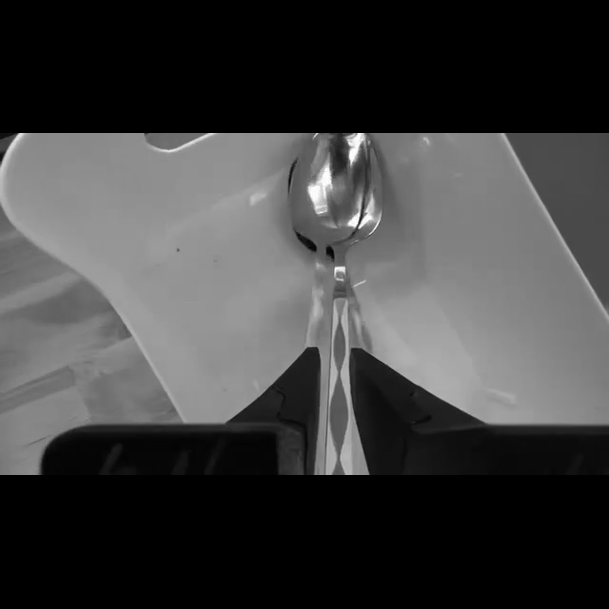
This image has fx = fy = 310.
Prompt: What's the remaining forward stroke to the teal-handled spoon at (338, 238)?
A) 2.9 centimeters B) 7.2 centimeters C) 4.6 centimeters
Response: C

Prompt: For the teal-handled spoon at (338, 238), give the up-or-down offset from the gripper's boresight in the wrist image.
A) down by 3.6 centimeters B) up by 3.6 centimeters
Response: B

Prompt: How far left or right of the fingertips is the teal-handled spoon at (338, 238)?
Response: right by 0.4 centimeters

